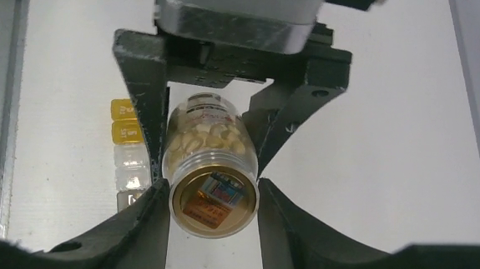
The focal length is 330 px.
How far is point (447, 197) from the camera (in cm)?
50.4
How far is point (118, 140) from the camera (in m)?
0.399
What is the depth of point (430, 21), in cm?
57.4
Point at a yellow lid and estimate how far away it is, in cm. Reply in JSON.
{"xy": [127, 132], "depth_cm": 40.2}
